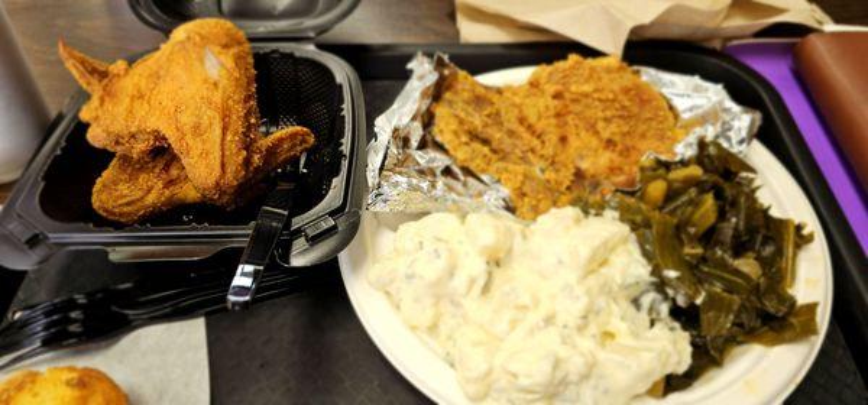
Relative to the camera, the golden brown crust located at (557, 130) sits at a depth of 42 centimetres.
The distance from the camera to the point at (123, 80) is 36 centimetres.
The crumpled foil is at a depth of 39 centimetres.
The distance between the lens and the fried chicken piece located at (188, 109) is 35 centimetres.
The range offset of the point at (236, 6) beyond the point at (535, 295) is 13 centimetres.
